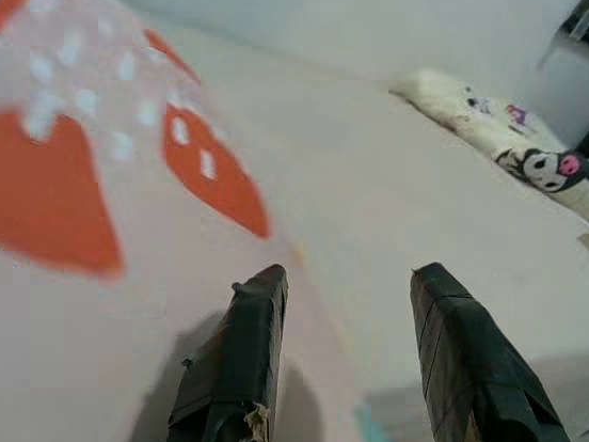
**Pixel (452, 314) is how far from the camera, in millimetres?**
81

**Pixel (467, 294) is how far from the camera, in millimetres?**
89

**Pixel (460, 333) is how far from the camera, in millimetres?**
76

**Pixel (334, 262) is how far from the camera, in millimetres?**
433

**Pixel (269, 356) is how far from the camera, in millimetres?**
74

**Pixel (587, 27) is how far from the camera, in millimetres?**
1264

